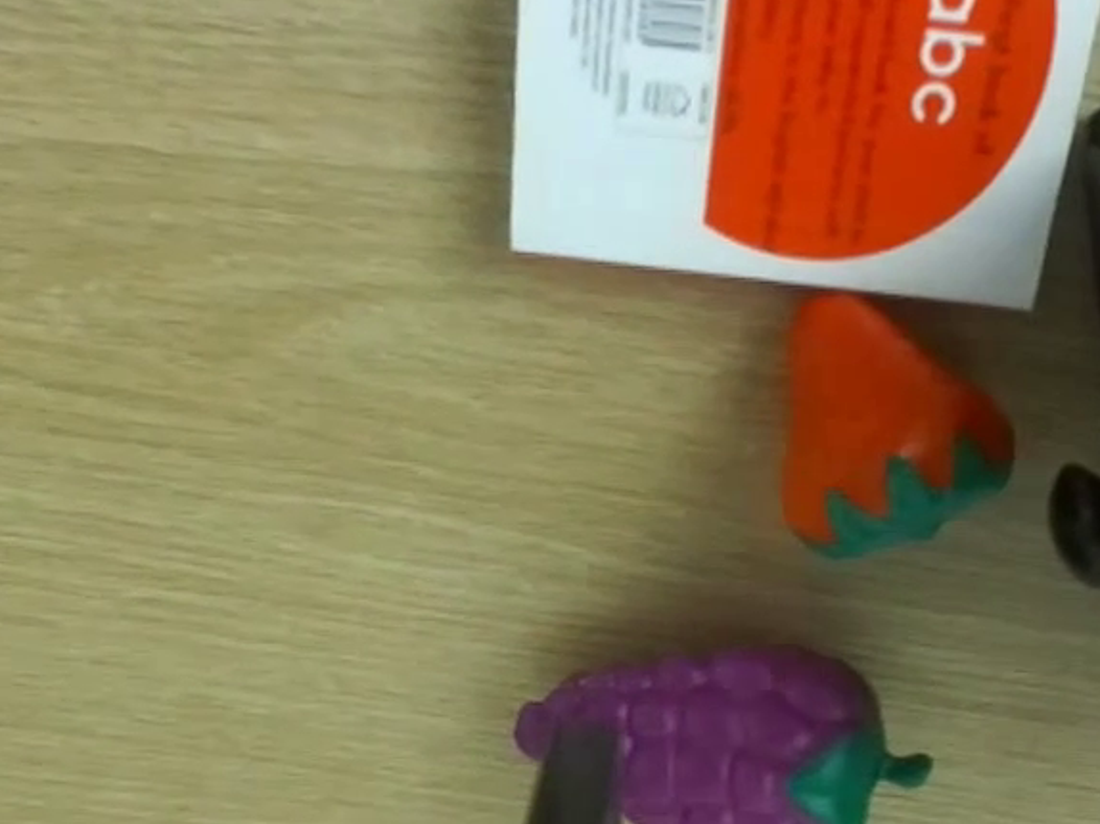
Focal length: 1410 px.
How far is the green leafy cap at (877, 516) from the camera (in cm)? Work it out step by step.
Actual size ≈ 3.5 cm
Endpoints: (817, 550), (984, 457)
Size in the image = √((984 - 817)² + (550 - 457)²) = 191 px
Depth = focal length · actual size / size in the image = 1410 · 3.5 / 191 = 25.8 cm
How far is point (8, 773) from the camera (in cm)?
32.7
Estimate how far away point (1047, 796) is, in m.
0.328
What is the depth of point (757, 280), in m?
0.279
